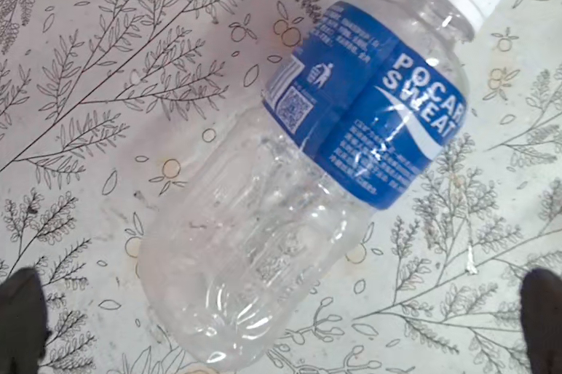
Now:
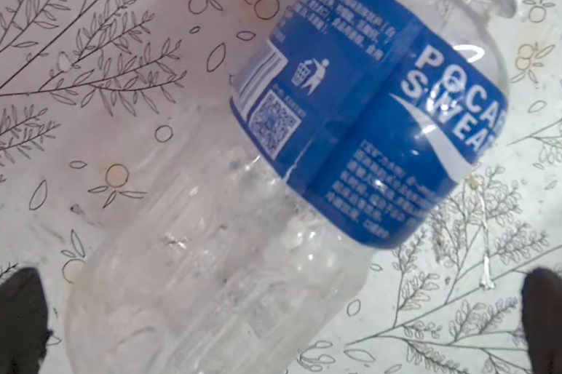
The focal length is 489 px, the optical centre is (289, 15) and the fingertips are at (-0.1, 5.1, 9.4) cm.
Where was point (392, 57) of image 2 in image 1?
[376, 61]
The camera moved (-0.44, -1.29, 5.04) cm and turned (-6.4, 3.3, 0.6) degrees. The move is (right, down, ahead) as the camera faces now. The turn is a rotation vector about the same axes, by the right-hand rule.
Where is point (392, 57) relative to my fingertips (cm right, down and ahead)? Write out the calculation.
Same point in image 1: (376, 61)
Lens distortion: small
Without the rotation = (376, 61) rotated by (6.4, -3.3, -0.6) degrees = (347, 5)
Shift in y = 5 - 57 = -52 px
Pixels from centre = 5 - 15 = -10 px
Depth = (focal length * move down - pixels from centre * move ahead) / shift = (489 * (-1.29) - (-10) * 5.04) / (-52) = (-630.81 - (-50.4)) / (-52) = -580.41 / (-52) = 11.2 cm
Right of the camera = (x - centre x) * depth / focal length = (392 - 289) * 11.2 / 489 = 2.4 cm
Down from the camera = (y - centre y) * depth / focal length = (57 - 15) * 11.2 / 489 = 1.0 cm
Offset = (right, down, depth) - fingertips = (2.4, 1.0, 11.2) - (-0.1, 5.1, 9.4) = (2.5, -4.1, 1.8) cm
Would closing now pinch that exact spot? no
